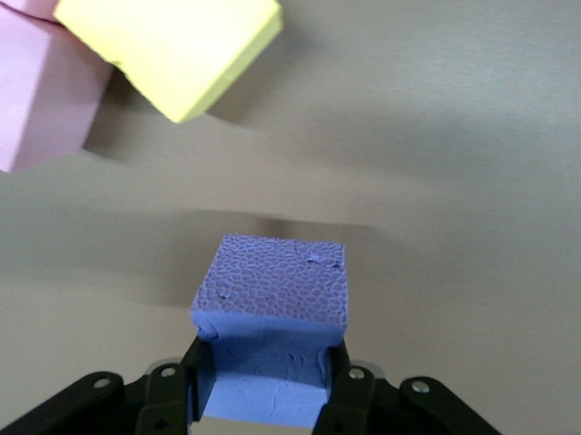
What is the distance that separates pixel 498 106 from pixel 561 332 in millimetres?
185

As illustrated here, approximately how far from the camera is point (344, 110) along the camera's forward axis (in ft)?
0.669

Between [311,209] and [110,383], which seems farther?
[311,209]

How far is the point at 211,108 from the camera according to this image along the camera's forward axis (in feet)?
0.662

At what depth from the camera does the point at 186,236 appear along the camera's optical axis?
0.230 meters

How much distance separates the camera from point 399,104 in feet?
0.667

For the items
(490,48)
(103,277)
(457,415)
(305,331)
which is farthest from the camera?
(103,277)

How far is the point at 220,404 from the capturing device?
15.7 cm

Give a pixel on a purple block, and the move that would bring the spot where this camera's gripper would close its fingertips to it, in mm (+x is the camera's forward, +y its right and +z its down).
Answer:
(270, 313), offset (-33, 2, -28)

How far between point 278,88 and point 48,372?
0.274 m

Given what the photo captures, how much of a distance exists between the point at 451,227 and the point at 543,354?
143 millimetres

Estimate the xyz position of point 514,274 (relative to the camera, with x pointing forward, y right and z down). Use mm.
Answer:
(247, 156, 37)

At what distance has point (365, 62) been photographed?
0.195 meters

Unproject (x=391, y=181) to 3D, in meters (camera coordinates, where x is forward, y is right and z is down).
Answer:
(0.220, 0.062, -0.025)

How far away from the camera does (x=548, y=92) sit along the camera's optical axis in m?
0.203

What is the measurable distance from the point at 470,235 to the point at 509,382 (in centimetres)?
14.4

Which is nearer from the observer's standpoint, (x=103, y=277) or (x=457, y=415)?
(x=457, y=415)

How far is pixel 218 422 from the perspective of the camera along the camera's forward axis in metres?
0.292
